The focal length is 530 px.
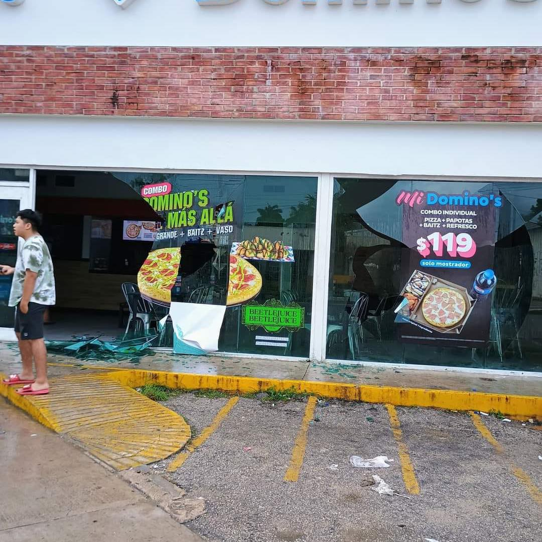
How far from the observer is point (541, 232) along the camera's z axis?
26.5 feet

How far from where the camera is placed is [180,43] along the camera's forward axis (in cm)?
848

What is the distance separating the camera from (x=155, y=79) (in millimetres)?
8508

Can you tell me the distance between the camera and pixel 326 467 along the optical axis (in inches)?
187

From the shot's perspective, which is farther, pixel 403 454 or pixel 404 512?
pixel 403 454

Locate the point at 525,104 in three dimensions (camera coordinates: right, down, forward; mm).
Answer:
(3749, -2456, 7871)

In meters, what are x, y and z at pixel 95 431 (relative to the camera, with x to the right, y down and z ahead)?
(-1.69, 1.55, 5.16)

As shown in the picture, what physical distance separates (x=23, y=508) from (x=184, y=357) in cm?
487

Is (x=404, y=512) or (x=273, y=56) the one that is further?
(x=273, y=56)

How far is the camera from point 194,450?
16.3 feet

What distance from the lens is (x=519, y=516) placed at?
13.1 ft

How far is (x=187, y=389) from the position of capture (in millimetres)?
7230

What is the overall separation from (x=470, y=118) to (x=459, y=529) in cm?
610

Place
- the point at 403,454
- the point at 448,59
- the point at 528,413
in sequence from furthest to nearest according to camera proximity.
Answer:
the point at 448,59 → the point at 528,413 → the point at 403,454

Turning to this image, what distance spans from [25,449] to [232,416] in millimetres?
2238

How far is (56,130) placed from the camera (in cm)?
879

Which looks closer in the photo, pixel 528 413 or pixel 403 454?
pixel 403 454

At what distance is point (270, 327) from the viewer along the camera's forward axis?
8.69 m

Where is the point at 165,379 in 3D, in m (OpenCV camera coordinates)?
(-1.44, 1.48, 7.29)

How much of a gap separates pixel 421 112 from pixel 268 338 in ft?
13.9

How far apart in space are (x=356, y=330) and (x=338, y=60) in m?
4.21

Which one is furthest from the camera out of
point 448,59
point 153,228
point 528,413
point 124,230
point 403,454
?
point 124,230

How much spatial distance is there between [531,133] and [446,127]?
123 cm
